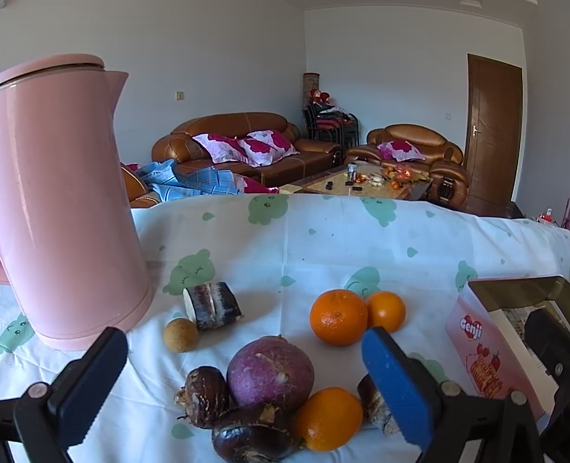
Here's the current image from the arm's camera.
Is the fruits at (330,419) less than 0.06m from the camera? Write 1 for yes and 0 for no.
0
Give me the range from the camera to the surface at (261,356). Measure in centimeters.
13.9
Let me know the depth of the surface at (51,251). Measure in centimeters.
15.2
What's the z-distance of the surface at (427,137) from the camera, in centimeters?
335.3
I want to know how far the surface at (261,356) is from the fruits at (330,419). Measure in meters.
0.052
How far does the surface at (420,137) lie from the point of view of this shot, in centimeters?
339.0
